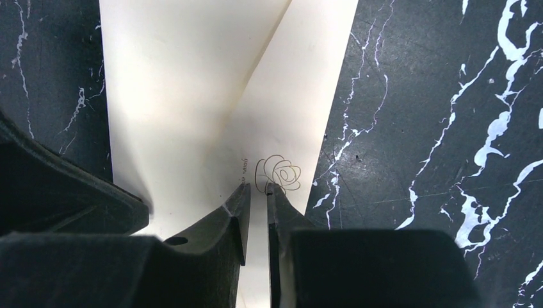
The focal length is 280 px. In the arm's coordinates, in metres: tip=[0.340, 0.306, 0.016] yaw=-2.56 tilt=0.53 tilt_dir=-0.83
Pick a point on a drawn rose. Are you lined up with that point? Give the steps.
Drawn rose: pixel (276, 171)
Going straight down, the gripper lands at: (258, 186)
Gap right in the image ~ 0.010 m
Gap up in the image ~ 0.009 m
Image right, in the arm's axes = (cos(yaw), sin(yaw)) = (cos(-2.56), sin(-2.56)) = (-0.836, -0.549)
Image up, in the arm's axes = (-sin(yaw), cos(yaw)) = (0.549, -0.836)
Move = gap right * image right + gap up * image up = 0.010 * (-0.836, -0.549) + 0.009 * (0.549, -0.836) = (-0.003, -0.013) m
Target = tip + move = (0.340, 0.306) + (-0.003, -0.013) = (0.337, 0.293) m
Length of the move = sqrt((-0.003)**2 + (-0.013)**2) = 0.013 m
Lined up (within 0.02 m)? 0.013 < 0.02, so yes
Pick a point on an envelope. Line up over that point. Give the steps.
Envelope: pixel (223, 67)
Going straight down, the gripper lands at: (258, 186)
Gap right in the image ~ -0.015 m
Gap up in the image ~ 0.063 m
Image right, in the arm's axes = (cos(yaw), sin(yaw)) = (cos(-2.56), sin(-2.56)) = (-0.836, -0.549)
Image up, in the arm's axes = (-sin(yaw), cos(yaw)) = (0.549, -0.836)
Move = gap right * image right + gap up * image up = -0.015 * (-0.836, -0.549) + 0.063 * (0.549, -0.836) = (0.047, -0.044) m
Target = tip + move = (0.340, 0.306) + (0.047, -0.044) = (0.387, 0.262) m
Length of the move = sqrt(0.047**2 + (-0.044)**2) = 0.064 m
Lined up before the move (within 0.02 m)? 0.064 >= 0.02, so no
